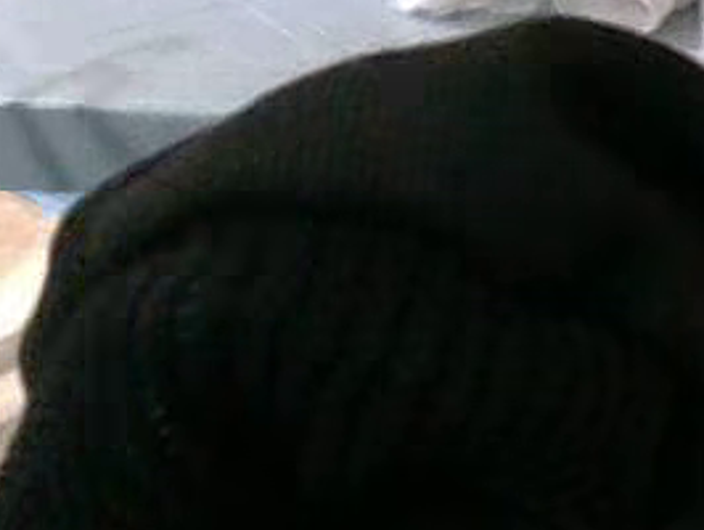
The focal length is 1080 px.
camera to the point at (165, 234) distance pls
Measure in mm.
65 mm

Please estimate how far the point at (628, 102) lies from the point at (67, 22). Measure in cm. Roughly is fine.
46 cm

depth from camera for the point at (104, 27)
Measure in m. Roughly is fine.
0.50 m

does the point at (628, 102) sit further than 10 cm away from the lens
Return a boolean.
False

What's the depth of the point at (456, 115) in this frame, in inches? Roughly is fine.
3 in

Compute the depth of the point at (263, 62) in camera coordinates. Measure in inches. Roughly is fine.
18 in

